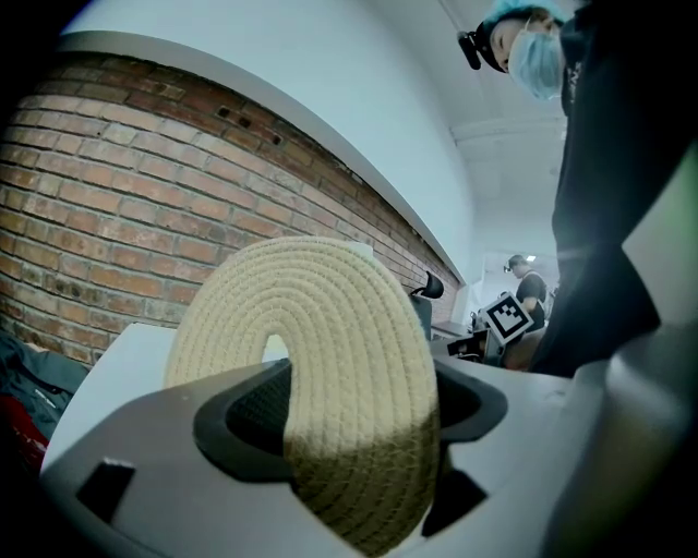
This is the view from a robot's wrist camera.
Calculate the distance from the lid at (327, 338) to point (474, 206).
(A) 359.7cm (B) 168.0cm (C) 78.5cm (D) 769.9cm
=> A
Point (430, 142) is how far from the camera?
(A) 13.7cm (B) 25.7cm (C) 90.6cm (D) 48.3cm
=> C
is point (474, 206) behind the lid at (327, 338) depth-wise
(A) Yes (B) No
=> A
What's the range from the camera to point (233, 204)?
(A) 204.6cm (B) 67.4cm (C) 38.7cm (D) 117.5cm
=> C
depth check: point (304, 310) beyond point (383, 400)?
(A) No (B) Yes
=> B
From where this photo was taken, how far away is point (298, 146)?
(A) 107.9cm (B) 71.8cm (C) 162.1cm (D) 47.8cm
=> D
